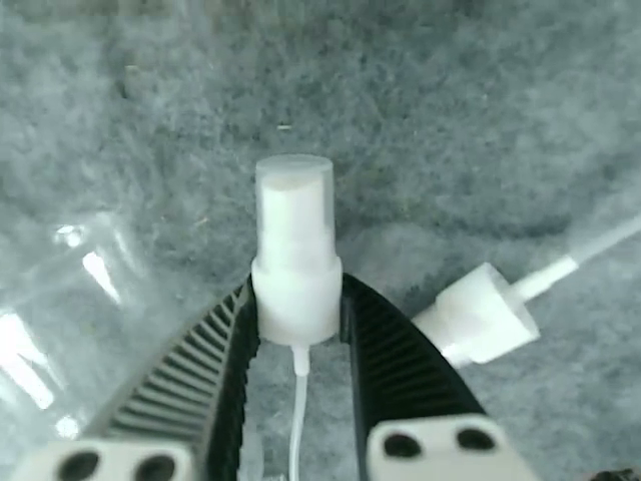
| depth reading for the spot at pixel column 622, row 186 | 0.113 m. |
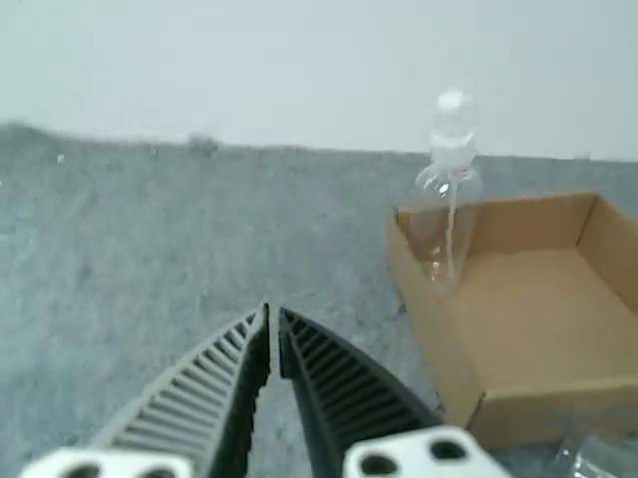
| depth reading for the spot at pixel column 585, row 224 | 0.410 m. |
